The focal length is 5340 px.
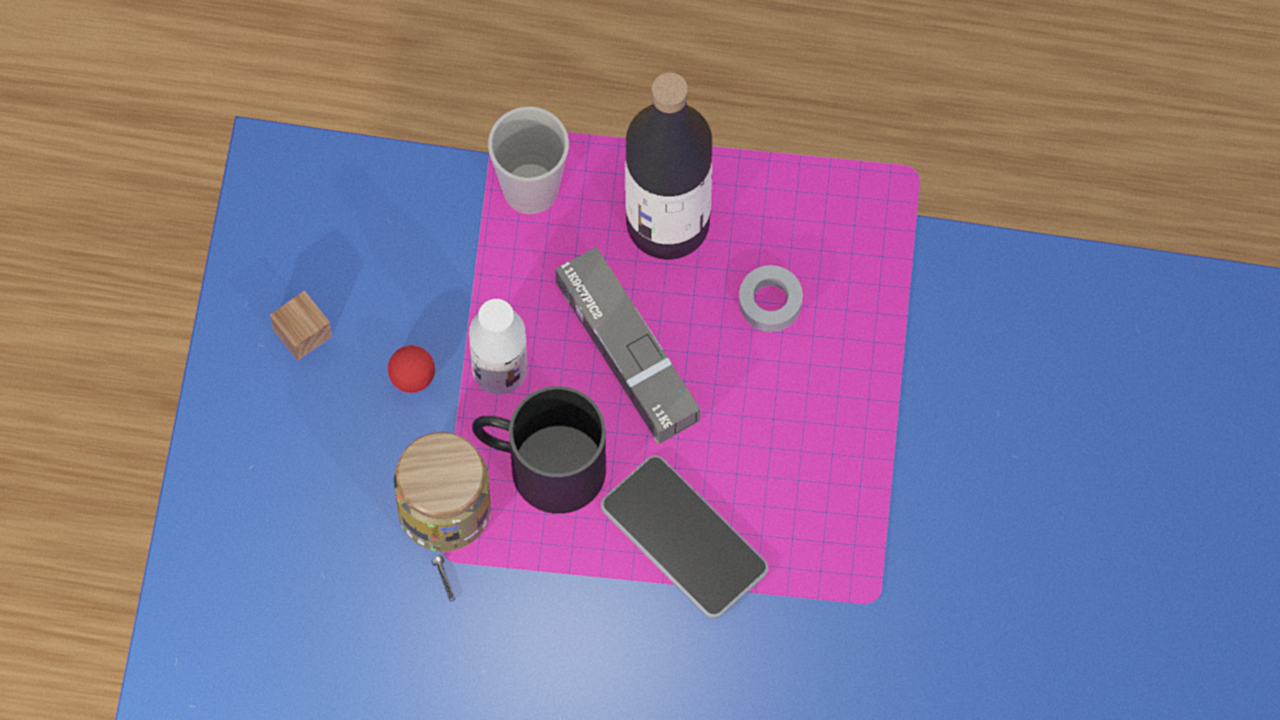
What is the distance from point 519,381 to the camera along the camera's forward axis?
474.7 centimetres

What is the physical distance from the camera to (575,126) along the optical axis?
5.575m

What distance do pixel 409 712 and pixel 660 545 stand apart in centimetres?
26.6

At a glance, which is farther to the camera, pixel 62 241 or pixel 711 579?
pixel 62 241

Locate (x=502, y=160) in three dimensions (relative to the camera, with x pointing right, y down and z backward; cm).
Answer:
(-12.3, -17.9, -478.7)

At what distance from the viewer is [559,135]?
4.748m

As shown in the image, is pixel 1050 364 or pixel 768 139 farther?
pixel 768 139

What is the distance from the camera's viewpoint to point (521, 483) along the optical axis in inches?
184.51

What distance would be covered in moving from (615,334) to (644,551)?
0.197 metres

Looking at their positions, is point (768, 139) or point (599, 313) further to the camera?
point (768, 139)

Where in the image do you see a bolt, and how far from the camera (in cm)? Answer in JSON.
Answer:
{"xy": [443, 576], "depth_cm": 469.2}

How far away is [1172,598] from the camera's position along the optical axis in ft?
15.397

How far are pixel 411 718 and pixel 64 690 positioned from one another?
0.801m

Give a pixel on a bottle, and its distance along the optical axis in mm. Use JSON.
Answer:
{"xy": [668, 173], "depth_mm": 4621}

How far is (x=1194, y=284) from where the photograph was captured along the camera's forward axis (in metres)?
4.796

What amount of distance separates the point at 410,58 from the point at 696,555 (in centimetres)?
106.9

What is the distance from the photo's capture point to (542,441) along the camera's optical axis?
473.7cm

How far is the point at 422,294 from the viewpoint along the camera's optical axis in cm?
479.3

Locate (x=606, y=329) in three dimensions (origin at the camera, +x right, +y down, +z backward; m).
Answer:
(-0.030, -0.027, -4.741)
